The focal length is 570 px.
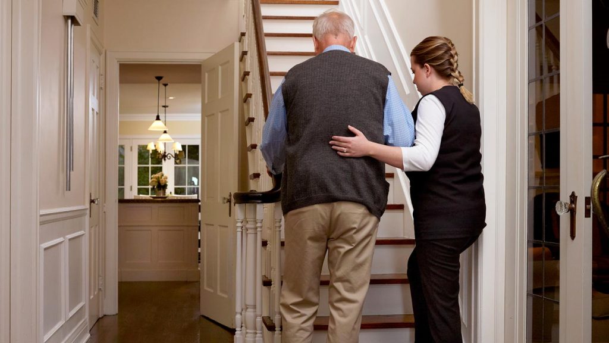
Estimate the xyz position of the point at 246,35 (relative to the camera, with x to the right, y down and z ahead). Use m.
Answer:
(-0.48, -1.13, 4.76)

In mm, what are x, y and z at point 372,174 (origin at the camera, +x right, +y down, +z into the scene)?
(231, 9, 1950)

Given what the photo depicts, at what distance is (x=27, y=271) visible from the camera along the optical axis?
9.50 ft

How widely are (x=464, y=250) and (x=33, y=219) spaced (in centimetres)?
213

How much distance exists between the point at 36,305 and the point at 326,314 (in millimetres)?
1508

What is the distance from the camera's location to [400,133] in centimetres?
197

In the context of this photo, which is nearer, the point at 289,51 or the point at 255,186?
the point at 255,186

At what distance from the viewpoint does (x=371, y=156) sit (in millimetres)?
1921

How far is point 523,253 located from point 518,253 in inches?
0.7

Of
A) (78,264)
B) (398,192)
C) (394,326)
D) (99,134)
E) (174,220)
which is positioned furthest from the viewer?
(174,220)

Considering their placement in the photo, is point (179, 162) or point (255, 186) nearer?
point (255, 186)

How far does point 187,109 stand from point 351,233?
11129 mm

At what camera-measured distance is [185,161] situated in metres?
13.3

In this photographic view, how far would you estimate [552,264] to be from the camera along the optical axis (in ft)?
6.68

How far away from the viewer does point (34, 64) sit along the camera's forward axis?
9.55 ft

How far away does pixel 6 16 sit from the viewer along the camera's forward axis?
2.67 meters

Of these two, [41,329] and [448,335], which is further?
[41,329]

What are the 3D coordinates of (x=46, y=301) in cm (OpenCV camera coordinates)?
(-150, 75, 332)

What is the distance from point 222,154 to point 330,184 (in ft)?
10.7

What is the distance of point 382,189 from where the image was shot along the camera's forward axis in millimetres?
1975

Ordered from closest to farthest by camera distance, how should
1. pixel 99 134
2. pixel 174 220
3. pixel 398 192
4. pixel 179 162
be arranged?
1. pixel 398 192
2. pixel 99 134
3. pixel 174 220
4. pixel 179 162

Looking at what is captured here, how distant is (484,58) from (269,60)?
8.12 feet

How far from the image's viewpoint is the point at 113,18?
211 inches
